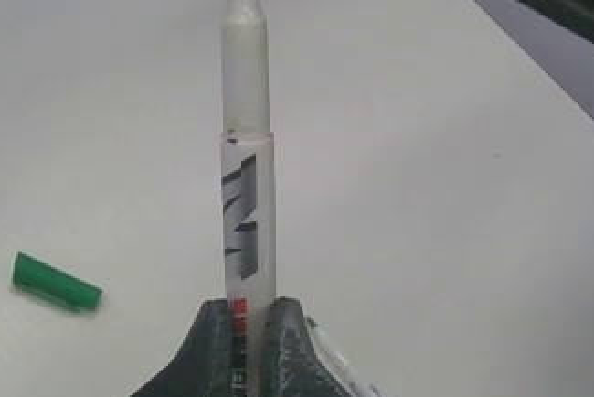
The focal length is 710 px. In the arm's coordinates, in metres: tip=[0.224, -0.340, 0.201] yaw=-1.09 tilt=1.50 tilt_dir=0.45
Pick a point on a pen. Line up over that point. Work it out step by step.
Pen: at (245, 139)
Where the gripper would land: (255, 316)
Error right in the picture ≈ -0.015 m
Error up in the picture ≈ 0.016 m
Picture right, in the arm's axes = (cos(yaw), sin(yaw)) = (cos(-1.09), sin(-1.09)) = (0.462, -0.887)
Picture up, in the arm's axes = (-sin(yaw), cos(yaw)) = (0.887, 0.462)
Move = error right × picture right + error up × picture up = -0.015 × (0.462, -0.887) + 0.016 × (0.887, 0.462) = (0.007, 0.021) m
Target = tip + move = (0.224, -0.340) + (0.007, 0.021) = (0.231, -0.319) m
Length of the move = √(0.007² + 0.021²) = 0.022 m
Lined up before the move (within 0.02 m)? 0.022 ≥ 0.02, so no
